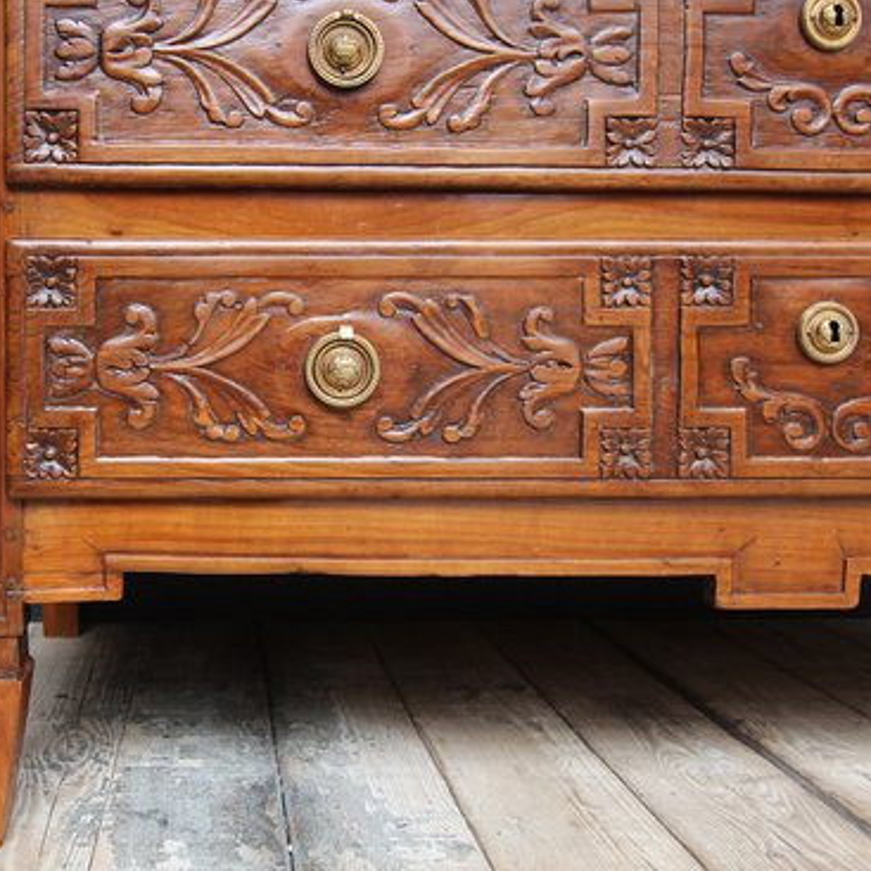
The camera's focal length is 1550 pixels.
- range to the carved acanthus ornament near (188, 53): 109.7 centimetres
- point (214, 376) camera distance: 109.9 centimetres
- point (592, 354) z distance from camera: 110.7 centimetres
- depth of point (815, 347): 111.0 centimetres
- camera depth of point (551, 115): 110.8 centimetres
